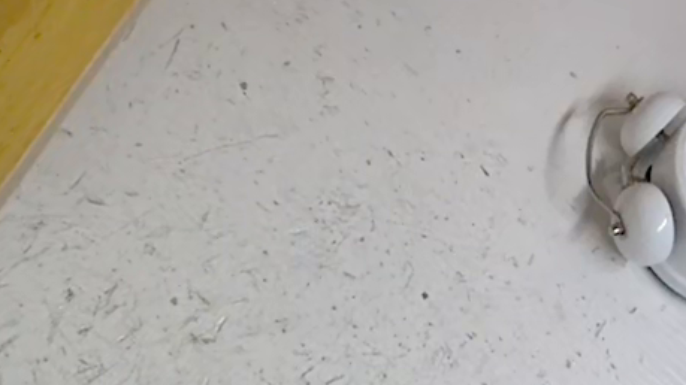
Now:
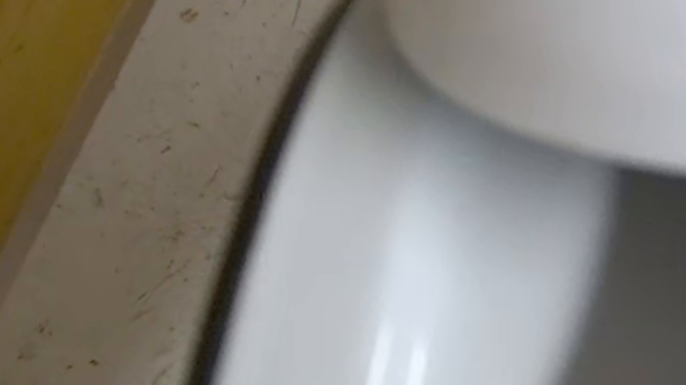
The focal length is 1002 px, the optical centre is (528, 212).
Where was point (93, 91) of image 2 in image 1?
[86, 78]
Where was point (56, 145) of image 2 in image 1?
[56, 111]
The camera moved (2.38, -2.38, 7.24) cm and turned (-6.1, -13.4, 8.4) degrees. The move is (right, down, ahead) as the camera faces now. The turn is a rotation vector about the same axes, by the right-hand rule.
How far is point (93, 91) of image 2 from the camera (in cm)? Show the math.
Same point in image 1: (86, 78)
Lens distortion: small, but non-square pixels can throw off triangulation
Depth ≈ 17.2 cm
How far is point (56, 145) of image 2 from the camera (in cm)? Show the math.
Same point in image 1: (56, 111)
Lens distortion: small
Corrected for the turn = (56, 111) rotated by (6.1, 13.4, -8.4) degrees = (297, 63)
Shift in x = 297 − 56 = 241 px
Pixels from centre = 297 − 528 = -231 px
Depth = (focal length × move right − pixels from centre × move ahead) ÷ shift = (1002 × 2.38 − (-231) × 7.24) ÷ 241 = (2384.76 − (-1672.44)) ÷ 241 = 4057.2 ÷ 241 = 16.8 cm
